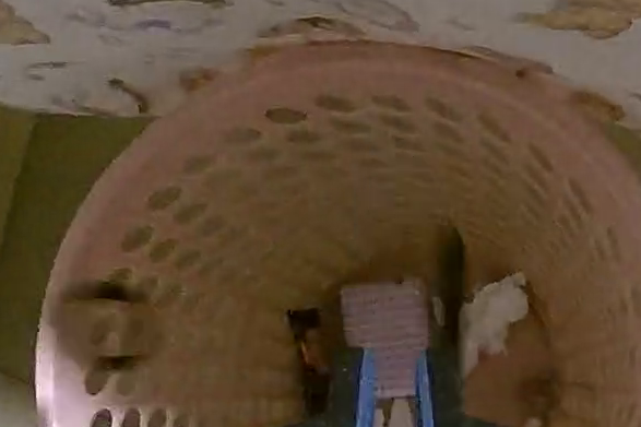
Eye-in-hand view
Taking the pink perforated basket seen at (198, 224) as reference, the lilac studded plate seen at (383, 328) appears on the right side in the photo.
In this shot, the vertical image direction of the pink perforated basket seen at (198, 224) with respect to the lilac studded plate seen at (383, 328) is up.
